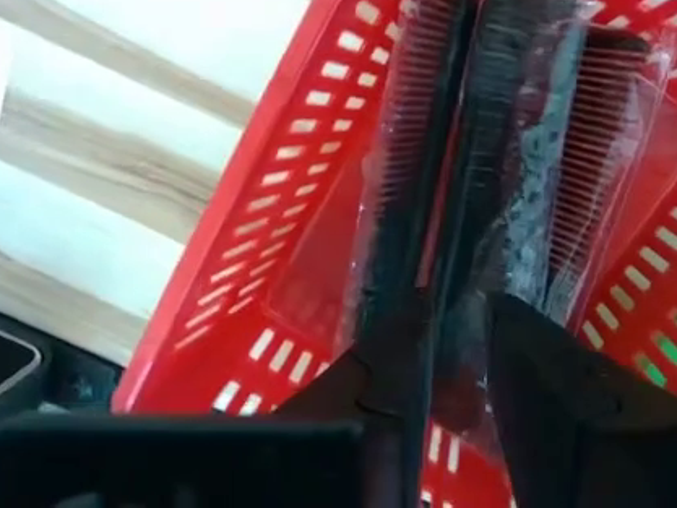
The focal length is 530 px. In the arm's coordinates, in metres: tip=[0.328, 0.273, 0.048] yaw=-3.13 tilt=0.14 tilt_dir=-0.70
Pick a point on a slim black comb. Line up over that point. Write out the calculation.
Slim black comb: pixel (437, 106)
Going straight down, the gripper lands at: (462, 273)
Gap right in the image ≈ -0.007 m
Gap up in the image ≈ 0.039 m
Image right, in the arm's axes = (cos(yaw), sin(yaw)) = (cos(-3.13), sin(-3.13)) = (-1.000, -0.012)
Image up, in the arm's axes = (-sin(yaw), cos(yaw)) = (0.012, -1.000)
Move = gap right · image right + gap up · image up = -0.007 · (-1.000, -0.012) + 0.039 · (0.012, -1.000) = (0.007, -0.039) m
Goal = tip + move = (0.328, 0.273) + (0.007, -0.039) = (0.335, 0.234) m
Distance to move = √(0.007² + (-0.039)²) = 0.040 m
Lined up already (within 0.02 m)? 0.040 ≥ 0.02, so no
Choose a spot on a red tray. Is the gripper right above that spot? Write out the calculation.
Red tray: pixel (262, 297)
Going straight down, the gripper lands at: (462, 273)
Gap right in the image ≈ -0.063 m
Gap up in the image ≈ -0.022 m
Image right, in the arm's axes = (cos(yaw), sin(yaw)) = (cos(-3.13), sin(-3.13)) = (-1.000, -0.012)
Image up, in the arm's axes = (-sin(yaw), cos(yaw)) = (0.012, -1.000)
Move = gap right · image right + gap up · image up = -0.063 · (-1.000, -0.012) + (-0.022) · (0.012, -1.000) = (0.063, 0.023) m
Goal = tip + move = (0.328, 0.273) + (0.063, 0.023) = (0.391, 0.296) m
Distance to move = √(0.063² + 0.023²) = 0.067 m
Lined up (within 0.02 m)? 0.067 ≥ 0.02, so no
